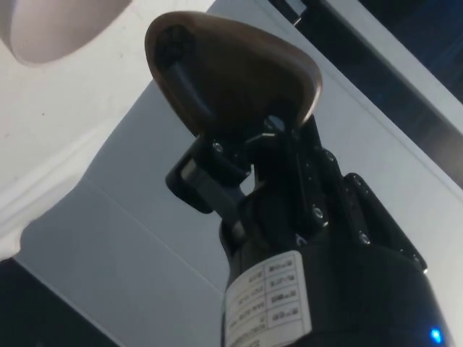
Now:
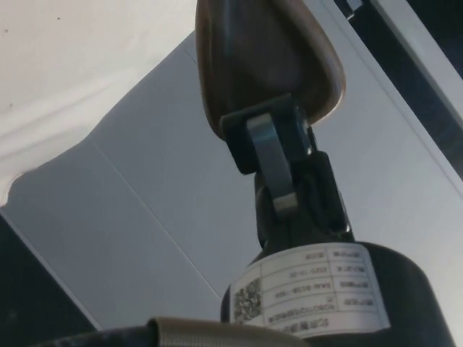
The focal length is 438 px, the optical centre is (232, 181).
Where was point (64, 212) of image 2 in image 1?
[72, 248]
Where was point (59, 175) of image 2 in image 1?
[62, 216]
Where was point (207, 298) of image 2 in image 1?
[218, 301]
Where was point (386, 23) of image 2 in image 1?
[334, 18]
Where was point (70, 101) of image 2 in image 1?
[61, 161]
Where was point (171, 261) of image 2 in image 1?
[178, 274]
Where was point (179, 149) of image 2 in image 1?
[166, 172]
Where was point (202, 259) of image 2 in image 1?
[206, 267]
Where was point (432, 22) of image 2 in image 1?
[376, 8]
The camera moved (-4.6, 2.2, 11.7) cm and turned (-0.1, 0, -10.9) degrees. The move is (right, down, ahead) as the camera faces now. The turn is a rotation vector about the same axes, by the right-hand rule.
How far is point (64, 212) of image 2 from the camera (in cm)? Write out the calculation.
In image 1: (72, 248)
Lens distortion: small
With the camera's turn undone = (72, 248) rotated by (0.1, 0, 10.9) degrees = (62, 216)
Disparity in y = 216 - 212 = 4 px, too small to triangulate
Estimated depth: about 126.8 cm
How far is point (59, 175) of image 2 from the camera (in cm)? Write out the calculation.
In image 1: (62, 216)
Lens distortion: small
With the camera's turn undone = (62, 216) rotated by (0.1, 0, 10.9) degrees = (59, 182)
Disparity in y = 182 - 175 = 7 px, too small to triangulate
Estimated depth: about 124.9 cm
